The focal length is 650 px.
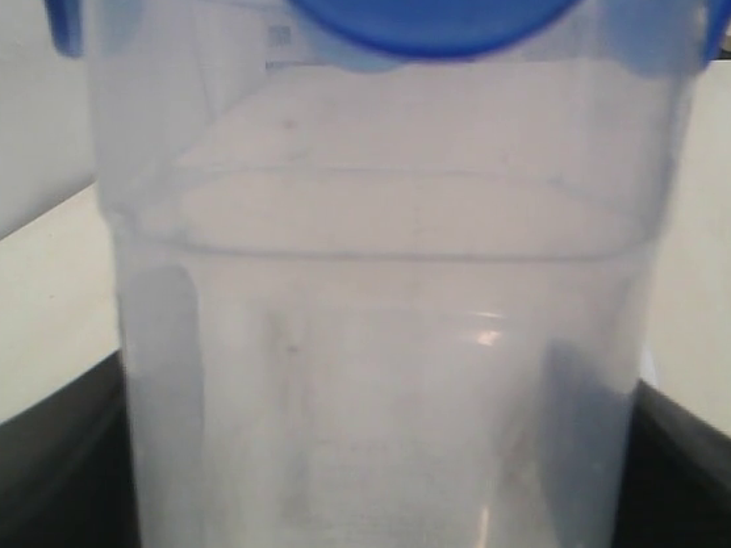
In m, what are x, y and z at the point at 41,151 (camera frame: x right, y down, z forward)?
(-0.279, -0.106, 0.562)

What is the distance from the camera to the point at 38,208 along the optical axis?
0.56 m

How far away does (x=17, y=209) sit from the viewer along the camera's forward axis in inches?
21.45

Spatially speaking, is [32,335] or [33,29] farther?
[33,29]

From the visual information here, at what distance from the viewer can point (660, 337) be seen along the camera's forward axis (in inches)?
13.23

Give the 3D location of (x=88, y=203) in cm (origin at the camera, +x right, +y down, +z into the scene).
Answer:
(-23.6, -6.1, 55.8)

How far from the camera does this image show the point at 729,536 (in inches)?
2.82

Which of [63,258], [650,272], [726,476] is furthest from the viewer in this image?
[63,258]

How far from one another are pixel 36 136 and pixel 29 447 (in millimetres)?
557

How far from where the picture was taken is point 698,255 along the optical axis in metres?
0.40

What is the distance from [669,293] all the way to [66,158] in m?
0.51

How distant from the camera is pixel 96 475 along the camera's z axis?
83 millimetres

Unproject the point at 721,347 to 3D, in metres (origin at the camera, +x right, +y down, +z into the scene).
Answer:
(0.176, 0.036, 0.323)

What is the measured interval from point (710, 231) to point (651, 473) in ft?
1.28

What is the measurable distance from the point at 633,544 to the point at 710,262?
34.8 centimetres

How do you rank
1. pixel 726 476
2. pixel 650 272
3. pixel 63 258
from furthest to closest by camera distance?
pixel 63 258 > pixel 650 272 > pixel 726 476

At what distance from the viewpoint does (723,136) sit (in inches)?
22.06

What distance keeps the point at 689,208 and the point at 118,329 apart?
385 mm

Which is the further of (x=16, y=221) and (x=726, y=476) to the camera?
(x=16, y=221)

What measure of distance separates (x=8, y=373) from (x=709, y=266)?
1.329ft

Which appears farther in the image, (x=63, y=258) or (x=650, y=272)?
(x=63, y=258)

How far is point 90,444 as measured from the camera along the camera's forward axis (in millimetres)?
80

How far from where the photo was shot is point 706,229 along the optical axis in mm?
426
